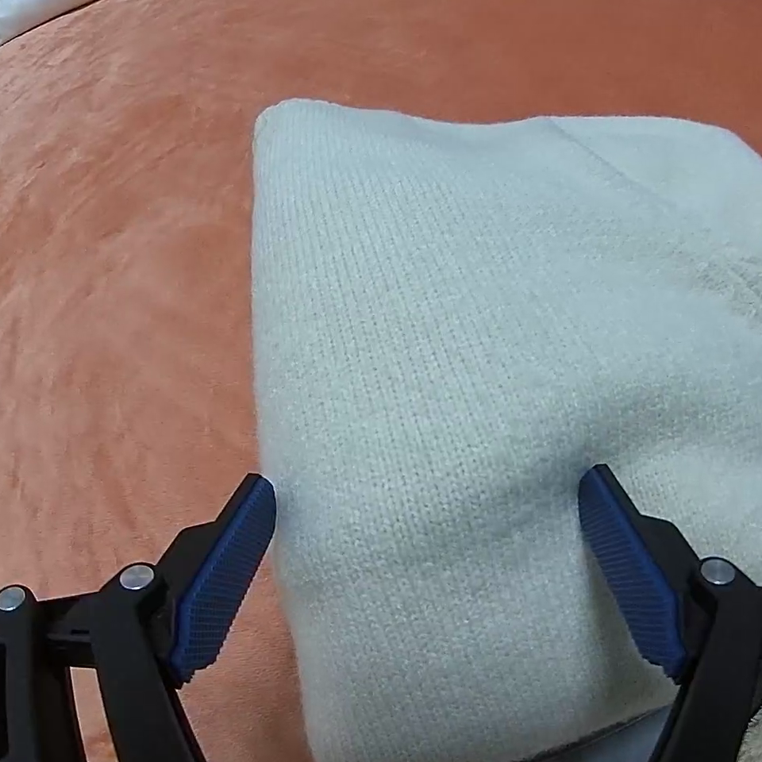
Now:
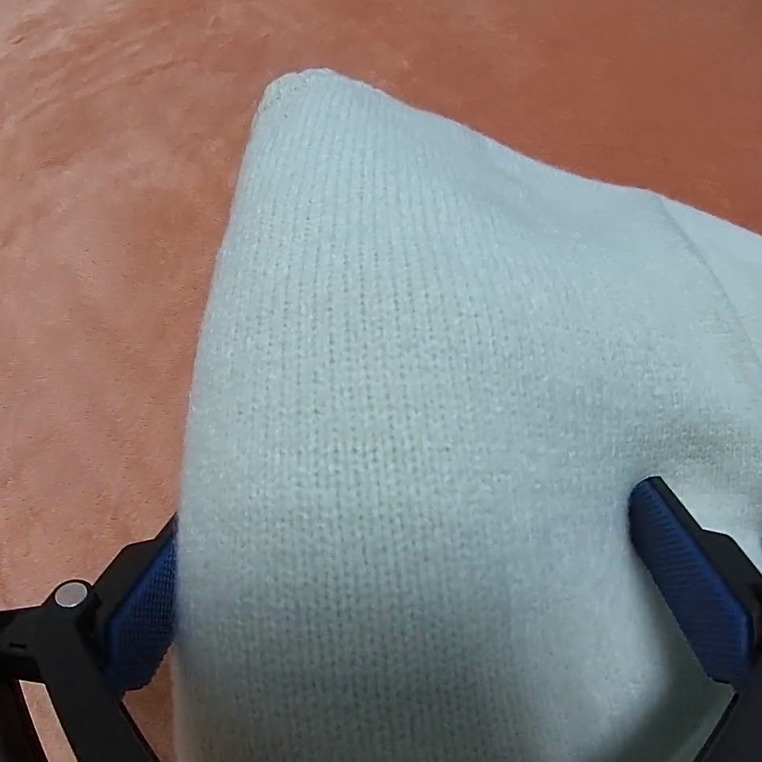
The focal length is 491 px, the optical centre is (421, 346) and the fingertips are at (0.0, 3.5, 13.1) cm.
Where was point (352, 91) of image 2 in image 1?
[313, 105]
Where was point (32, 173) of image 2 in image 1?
[94, 244]
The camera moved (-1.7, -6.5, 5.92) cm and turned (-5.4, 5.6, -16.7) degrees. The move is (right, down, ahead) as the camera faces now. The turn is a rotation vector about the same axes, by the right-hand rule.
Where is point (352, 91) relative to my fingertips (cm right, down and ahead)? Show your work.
Match in image 1: (313, 105)
Lens distortion: too large to triangulate
Depth ≈ 15.3 cm
Right of the camera ≈ -2.4 cm
Down from the camera ≈ -8.8 cm
From the fingertips = (right, down, depth) - fingertips = (-2.4, -8.8, 15.3) - (0.0, 3.5, 13.1) = (-2.4, -12.3, 2.2) cm
Between the fingers? no
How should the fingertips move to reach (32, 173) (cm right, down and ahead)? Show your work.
Match in image 1: (94, 244)
Lens distortion: noticeable, but triangulation still works here
Without the rotation = (94, 244) rotated by (5.4, -5.6, 16.7) degrees = (63, 78)
Shift in y = 78 - 173 = -95 px
Pixels from centre = 78 - 346 = -268 px
Depth = (focal length * move down - pixels from centre * move ahead) / shift = (491 * (-6.5) - (-268) * 5.92) / (-95) = (-3191.5 - (-1586.56)) / (-95) = -1604.94 / (-95) = 16.9 cm
Right of the camera ≈ -18.6 cm
Down from the camera ≈ -8.2 cm
From the fingertips = (right, down, depth) - fingertips = (-18.6, -8.2, 16.9) - (0.0, 3.5, 13.1) = (-18.6, -11.7, 3.8) cm
Between the fingers? no
